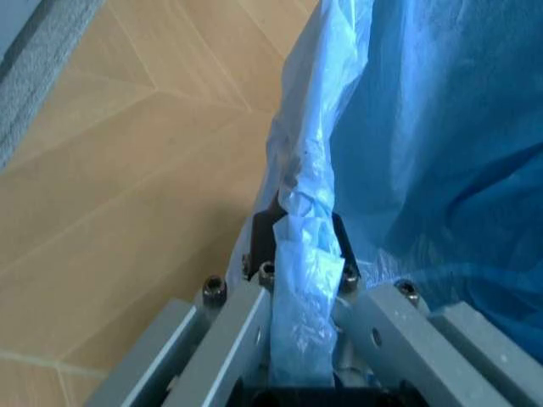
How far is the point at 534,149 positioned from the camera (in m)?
0.17

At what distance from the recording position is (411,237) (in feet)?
0.78

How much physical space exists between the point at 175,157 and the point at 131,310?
21.8cm

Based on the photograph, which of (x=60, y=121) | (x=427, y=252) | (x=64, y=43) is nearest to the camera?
(x=427, y=252)

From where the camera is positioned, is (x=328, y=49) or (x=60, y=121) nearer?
(x=328, y=49)

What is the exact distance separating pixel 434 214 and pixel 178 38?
0.62 metres

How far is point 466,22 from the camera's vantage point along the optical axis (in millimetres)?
156

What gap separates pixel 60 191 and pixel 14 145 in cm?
12.2

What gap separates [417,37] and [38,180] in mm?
580

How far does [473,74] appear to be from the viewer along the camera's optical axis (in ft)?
0.55

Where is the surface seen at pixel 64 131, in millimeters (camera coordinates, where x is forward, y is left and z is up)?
(511, 388, 104)

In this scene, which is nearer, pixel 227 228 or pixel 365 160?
pixel 365 160

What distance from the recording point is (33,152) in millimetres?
488

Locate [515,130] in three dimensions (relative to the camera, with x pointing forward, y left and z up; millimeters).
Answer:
(170, -154, 35)

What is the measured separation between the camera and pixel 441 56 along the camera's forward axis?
16.9cm

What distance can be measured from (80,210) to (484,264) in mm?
546

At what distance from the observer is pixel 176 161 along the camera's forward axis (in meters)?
0.51

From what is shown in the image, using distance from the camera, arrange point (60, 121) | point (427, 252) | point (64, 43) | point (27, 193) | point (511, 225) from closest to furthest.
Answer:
1. point (511, 225)
2. point (427, 252)
3. point (27, 193)
4. point (60, 121)
5. point (64, 43)

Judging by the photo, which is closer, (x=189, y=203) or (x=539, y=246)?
(x=539, y=246)

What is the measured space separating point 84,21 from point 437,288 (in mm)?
797

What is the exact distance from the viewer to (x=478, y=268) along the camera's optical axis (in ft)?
0.70

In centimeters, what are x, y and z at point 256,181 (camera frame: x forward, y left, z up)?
(51.3, 2.4, 3.4)

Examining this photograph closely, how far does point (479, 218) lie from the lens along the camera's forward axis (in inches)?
8.04
